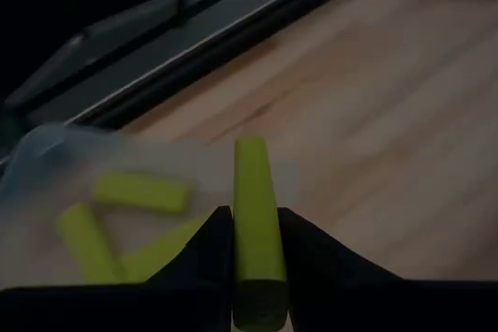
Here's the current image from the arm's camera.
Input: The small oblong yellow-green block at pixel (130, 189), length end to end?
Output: Maybe 78 mm.
